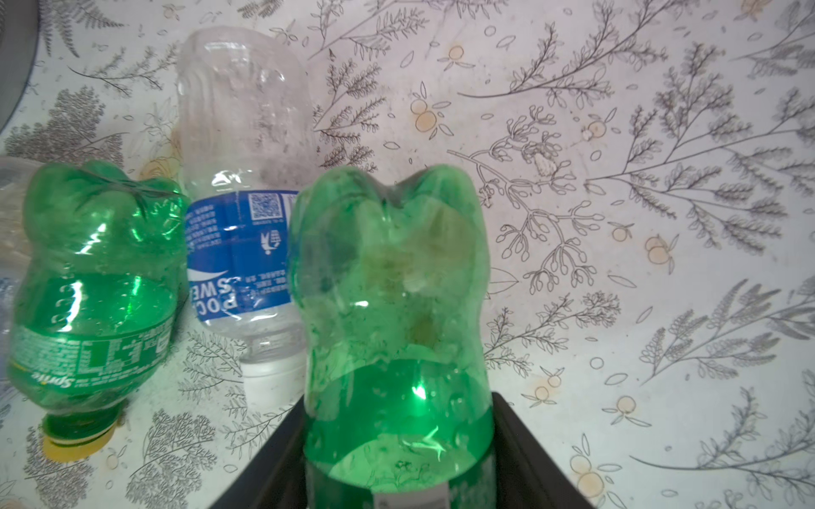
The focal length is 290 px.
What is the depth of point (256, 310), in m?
0.118
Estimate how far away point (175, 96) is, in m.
0.201
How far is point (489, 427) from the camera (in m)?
0.072
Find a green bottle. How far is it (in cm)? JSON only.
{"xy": [97, 295], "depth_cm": 13.2}
